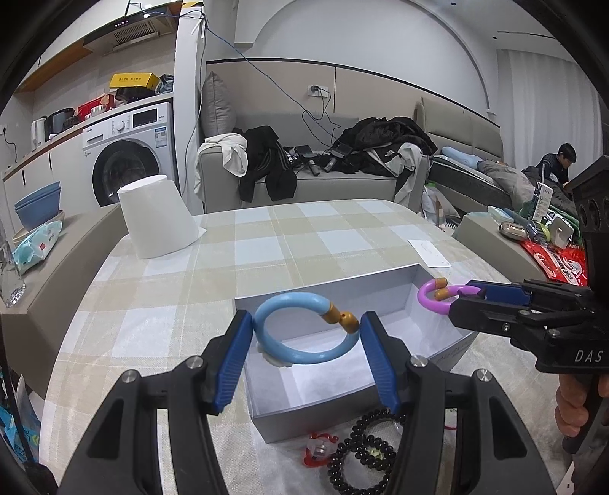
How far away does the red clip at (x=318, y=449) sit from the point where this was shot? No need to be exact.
Its depth is about 12 centimeters.
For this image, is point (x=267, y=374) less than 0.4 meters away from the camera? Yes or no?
Yes
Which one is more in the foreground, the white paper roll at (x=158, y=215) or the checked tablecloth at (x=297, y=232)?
The white paper roll is nearer the lens.
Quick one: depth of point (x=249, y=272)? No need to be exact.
About 31 centimeters.
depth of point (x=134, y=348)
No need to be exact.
Roughly 18 centimeters.
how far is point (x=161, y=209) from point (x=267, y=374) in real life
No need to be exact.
About 29 centimeters apart.
